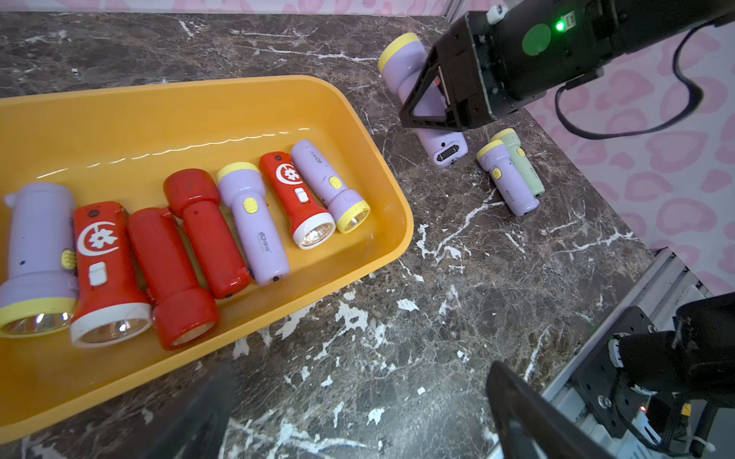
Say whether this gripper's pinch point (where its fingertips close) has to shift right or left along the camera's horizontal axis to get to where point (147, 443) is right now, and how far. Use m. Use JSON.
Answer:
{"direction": "left", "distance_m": 0.050}

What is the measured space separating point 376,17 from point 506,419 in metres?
0.715

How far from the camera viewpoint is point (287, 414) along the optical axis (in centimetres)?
22.9

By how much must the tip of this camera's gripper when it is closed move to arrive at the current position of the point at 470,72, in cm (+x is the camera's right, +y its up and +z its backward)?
(7.4, 14.8, -7.6)

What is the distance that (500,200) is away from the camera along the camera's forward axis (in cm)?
42.7

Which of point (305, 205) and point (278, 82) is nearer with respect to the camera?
point (305, 205)

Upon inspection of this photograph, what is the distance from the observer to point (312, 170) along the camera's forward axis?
30.8 cm

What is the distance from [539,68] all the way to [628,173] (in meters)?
0.551

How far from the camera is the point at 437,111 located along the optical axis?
0.729 feet

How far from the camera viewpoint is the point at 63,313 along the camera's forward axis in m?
0.195

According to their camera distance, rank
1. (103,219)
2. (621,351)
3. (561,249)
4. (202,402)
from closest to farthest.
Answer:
(202,402) < (103,219) < (621,351) < (561,249)

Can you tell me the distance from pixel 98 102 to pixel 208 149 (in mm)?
98

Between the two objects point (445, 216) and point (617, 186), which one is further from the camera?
point (617, 186)

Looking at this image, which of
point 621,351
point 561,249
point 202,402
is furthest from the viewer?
point 561,249

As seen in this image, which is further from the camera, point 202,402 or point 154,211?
point 154,211

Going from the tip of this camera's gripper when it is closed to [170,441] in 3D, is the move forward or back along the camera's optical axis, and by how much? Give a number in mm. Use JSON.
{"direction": "back", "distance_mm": 31}

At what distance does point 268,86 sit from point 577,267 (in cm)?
51.3

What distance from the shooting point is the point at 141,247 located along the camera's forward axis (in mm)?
224

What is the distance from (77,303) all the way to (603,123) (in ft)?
2.702

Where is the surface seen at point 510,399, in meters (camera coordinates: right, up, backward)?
(0.047, -0.050, -0.080)

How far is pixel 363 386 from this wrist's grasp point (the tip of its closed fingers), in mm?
186

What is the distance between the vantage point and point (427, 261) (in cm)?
33.8

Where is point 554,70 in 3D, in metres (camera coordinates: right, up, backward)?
(0.121, 0.091, -0.159)

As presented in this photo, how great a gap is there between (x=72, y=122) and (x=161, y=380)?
0.775 feet

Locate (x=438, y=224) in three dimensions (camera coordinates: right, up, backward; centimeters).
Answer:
(11.3, 0.5, -37.0)

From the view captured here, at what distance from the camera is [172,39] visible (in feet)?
1.271

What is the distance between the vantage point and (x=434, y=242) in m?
0.354
